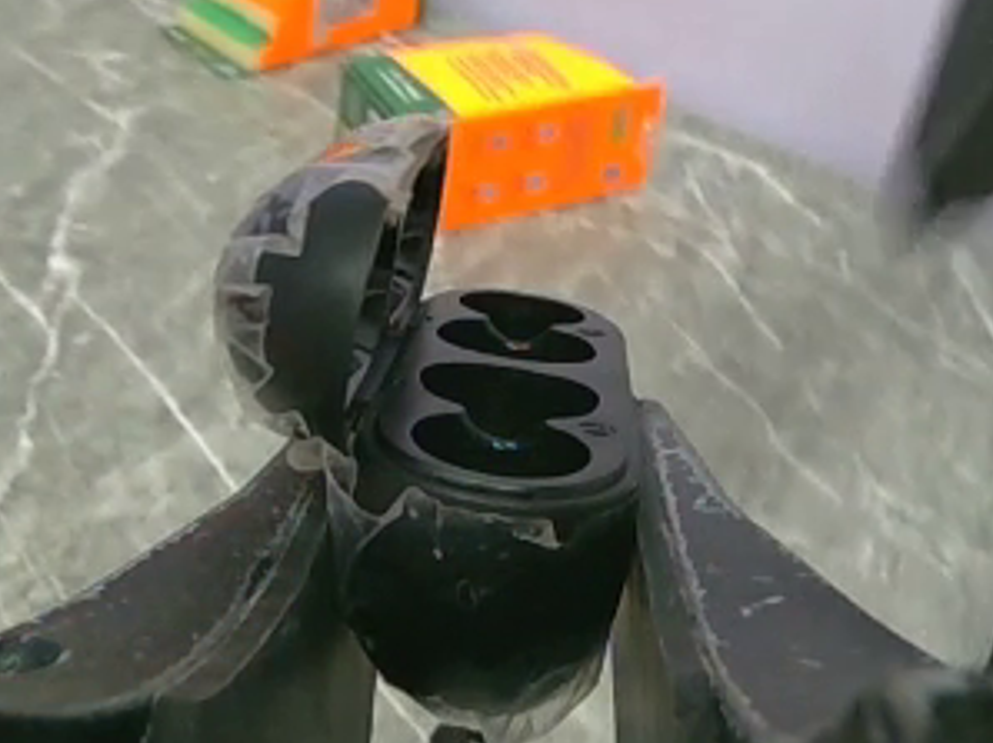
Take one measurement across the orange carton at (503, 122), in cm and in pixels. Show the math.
Physical span ≈ 9.3 cm
Edges: (493, 39), (514, 214)
Apparent span = sqrt((514 - 493)^2 + (214 - 39)^2) = 176 px
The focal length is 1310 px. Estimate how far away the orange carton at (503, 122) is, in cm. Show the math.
Depth = focal length * physical span / apparent span = 1310 * 9.3 / 176 = 69.2 cm
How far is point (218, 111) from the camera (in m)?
0.732
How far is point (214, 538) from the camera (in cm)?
9.9
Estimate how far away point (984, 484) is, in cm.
58.6
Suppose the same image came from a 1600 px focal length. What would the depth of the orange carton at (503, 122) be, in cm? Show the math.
Depth = focal length * physical span / apparent span = 1600 * 9.3 / 176 = 84.5 cm
